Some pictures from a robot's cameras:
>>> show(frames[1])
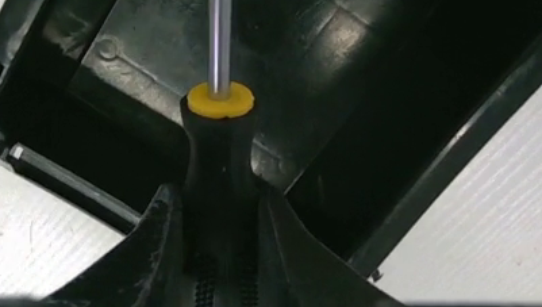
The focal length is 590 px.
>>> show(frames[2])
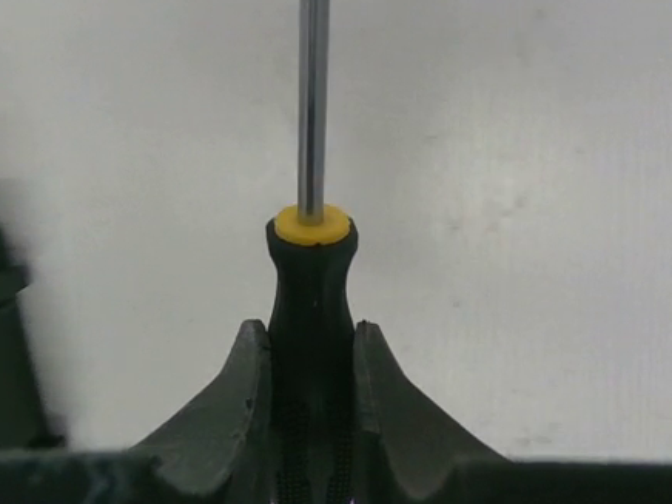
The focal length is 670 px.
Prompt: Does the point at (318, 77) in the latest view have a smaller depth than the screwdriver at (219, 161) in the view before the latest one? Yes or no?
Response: No.

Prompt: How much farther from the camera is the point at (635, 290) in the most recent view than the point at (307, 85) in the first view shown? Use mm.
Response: 73

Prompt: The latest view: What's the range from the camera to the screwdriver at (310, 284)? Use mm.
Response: 126

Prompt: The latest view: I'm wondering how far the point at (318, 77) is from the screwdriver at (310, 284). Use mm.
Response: 47

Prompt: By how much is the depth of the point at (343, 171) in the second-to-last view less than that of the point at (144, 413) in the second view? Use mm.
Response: 122

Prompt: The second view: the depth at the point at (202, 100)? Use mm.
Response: 280

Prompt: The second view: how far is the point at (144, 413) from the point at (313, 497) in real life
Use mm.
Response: 212

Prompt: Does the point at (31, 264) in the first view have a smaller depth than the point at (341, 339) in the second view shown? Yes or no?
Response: No.

